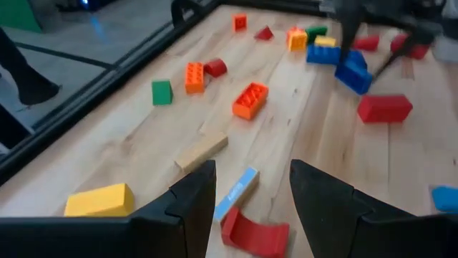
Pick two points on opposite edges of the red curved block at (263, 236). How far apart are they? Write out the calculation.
Actual size ≈ 6.2 cm
Edge pixels: (224, 224), (286, 244)
Apparent size = √((286 − 224)² + (244 − 224)²) = 65 px
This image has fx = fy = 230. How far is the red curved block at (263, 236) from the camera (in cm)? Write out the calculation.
Distance = focal length × actual size ÷ apparent size = 230 × 6.2 ÷ 65 = 21.9 cm
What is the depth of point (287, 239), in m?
0.219
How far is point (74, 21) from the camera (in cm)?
292.3
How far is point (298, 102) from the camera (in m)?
0.383
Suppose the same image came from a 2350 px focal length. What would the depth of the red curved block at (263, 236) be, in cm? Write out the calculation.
Distance = focal length × actual size ÷ apparent size = 2350 × 6.2 ÷ 65 = 224.2 cm
